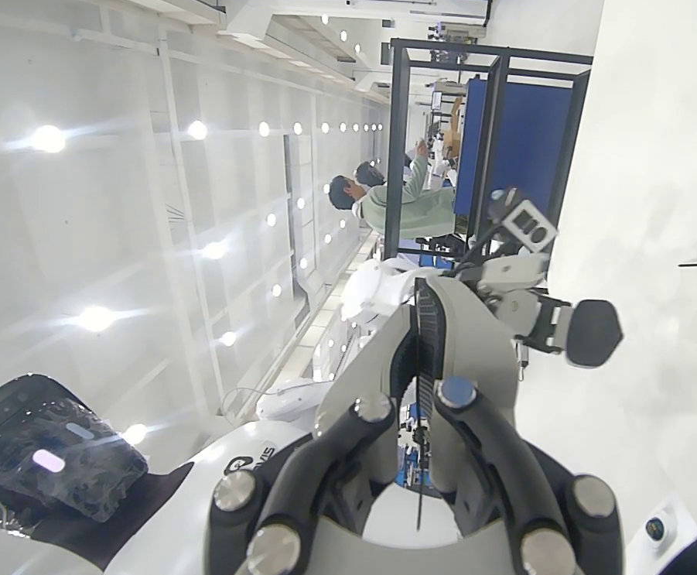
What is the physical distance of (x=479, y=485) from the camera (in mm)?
75

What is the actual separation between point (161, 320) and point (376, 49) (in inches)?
221.34

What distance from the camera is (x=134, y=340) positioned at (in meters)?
3.994

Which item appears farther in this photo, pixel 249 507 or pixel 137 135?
pixel 137 135

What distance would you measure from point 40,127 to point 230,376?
340.8 cm

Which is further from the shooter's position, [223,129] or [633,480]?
[223,129]

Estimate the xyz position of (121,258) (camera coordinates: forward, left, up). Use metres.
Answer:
(3.828, 2.162, 0.273)

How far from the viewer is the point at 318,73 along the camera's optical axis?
258.29 inches

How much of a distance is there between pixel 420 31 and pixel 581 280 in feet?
22.544

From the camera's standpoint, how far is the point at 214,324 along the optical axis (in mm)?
5028

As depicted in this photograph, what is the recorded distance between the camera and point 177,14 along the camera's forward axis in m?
4.050

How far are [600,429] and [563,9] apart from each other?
3061 millimetres

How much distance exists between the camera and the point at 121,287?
3.830 metres

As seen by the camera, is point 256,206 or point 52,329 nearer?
point 52,329

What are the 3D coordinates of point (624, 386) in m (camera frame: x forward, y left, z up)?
(0.406, -0.342, -0.122)

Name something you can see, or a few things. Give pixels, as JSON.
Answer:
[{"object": "black zip tie", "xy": [418, 347]}]

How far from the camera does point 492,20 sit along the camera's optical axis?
537.9 cm

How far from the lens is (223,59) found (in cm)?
490.5
